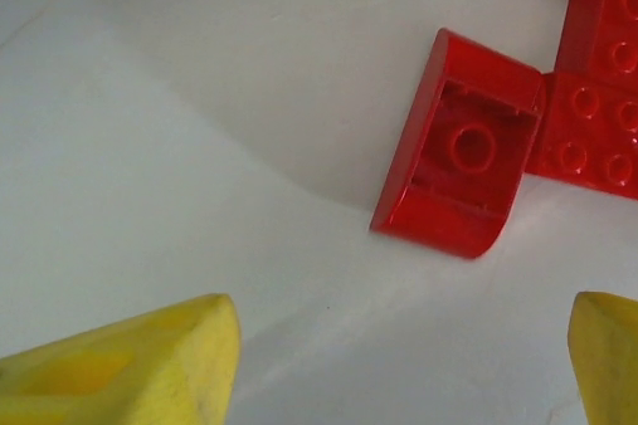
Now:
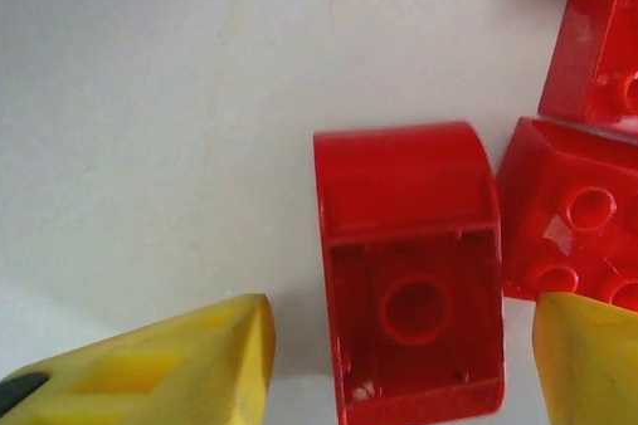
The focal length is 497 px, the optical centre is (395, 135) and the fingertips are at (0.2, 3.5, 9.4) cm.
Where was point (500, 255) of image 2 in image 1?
[534, 137]
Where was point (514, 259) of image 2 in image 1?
[541, 143]
